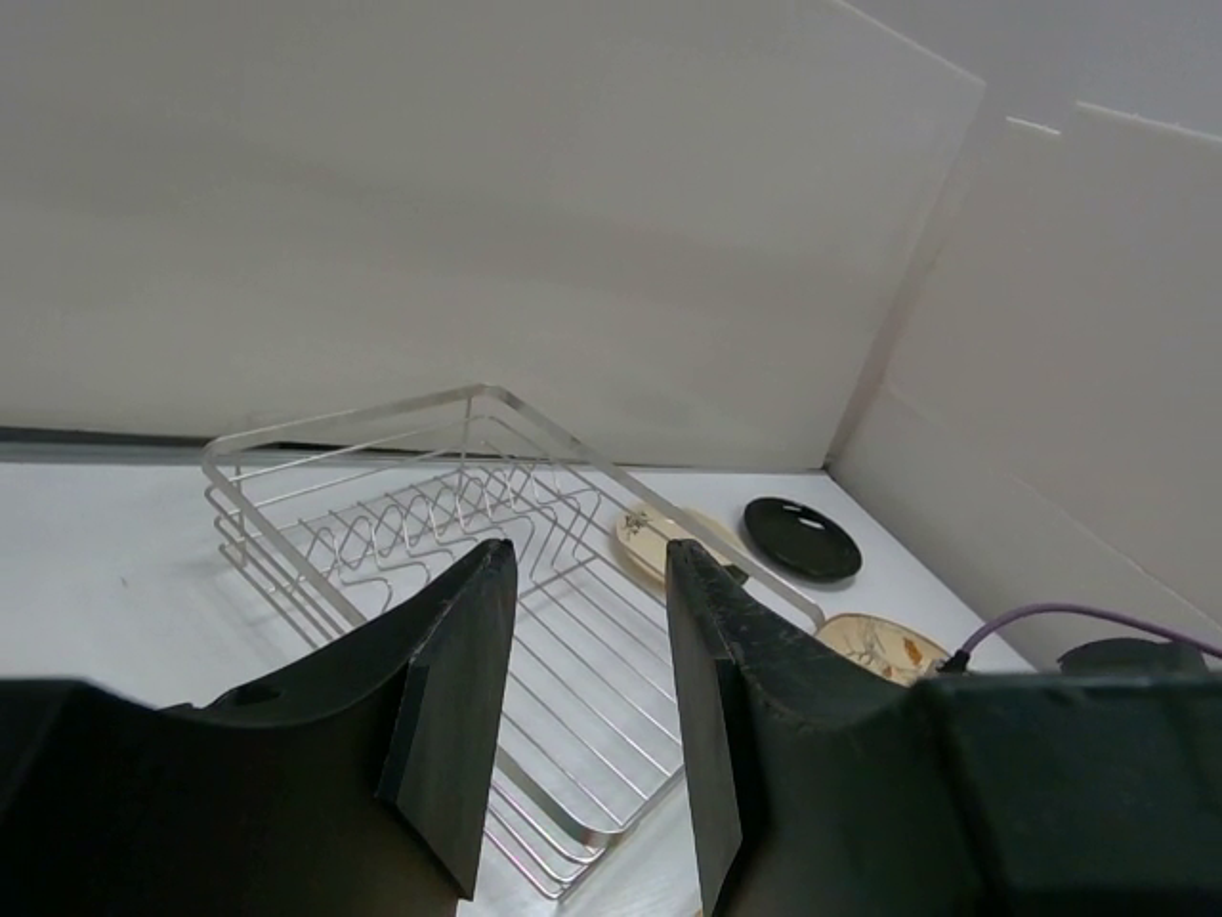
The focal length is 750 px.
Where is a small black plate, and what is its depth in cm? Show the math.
Pixel: (795, 535)
Edge pixels: (744, 510), (860, 568)
Size in the image = sqrt((860 - 744)**2 + (568 - 510)**2) = 130 px
Physical size ~ 15.0 cm
Depth = focal length * physical size / size in the image = 750 * 15.0 / 130 = 86.5 cm
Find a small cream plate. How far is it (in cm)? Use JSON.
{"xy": [642, 530], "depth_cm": 81.0}
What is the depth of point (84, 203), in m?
0.567
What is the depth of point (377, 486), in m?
0.742
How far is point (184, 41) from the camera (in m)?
0.537
